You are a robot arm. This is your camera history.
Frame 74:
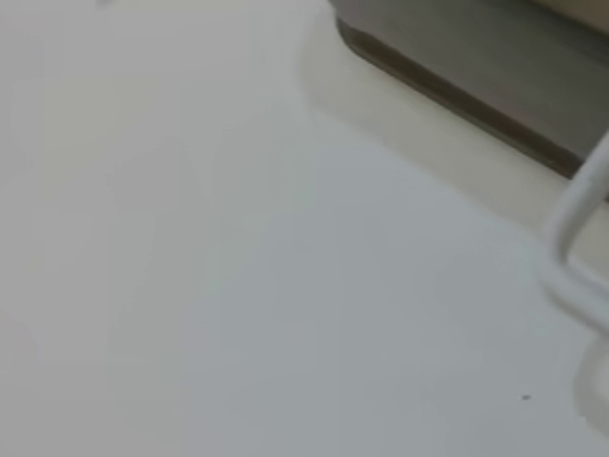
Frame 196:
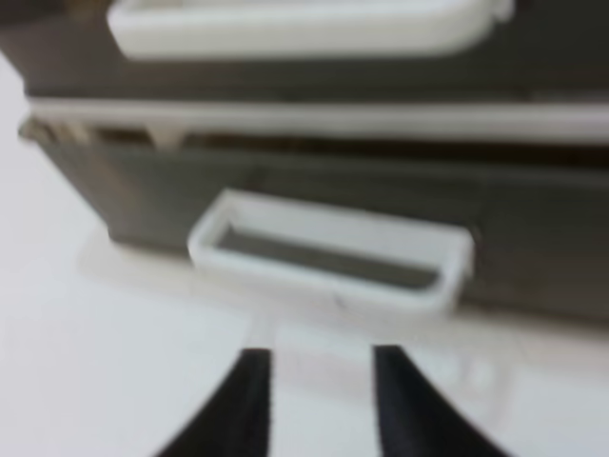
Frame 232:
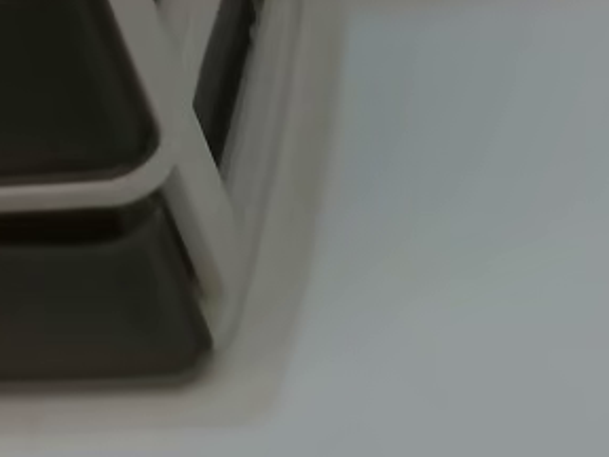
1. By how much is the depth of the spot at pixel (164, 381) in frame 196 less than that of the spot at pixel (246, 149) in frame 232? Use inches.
12.4
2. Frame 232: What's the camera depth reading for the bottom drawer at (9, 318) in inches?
19.0
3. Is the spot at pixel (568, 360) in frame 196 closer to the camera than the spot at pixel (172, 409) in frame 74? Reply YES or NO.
YES
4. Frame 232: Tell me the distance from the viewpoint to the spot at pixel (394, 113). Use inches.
23.0
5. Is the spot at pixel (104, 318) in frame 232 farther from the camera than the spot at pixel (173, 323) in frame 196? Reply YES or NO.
YES
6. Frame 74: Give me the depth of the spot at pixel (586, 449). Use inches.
10.6
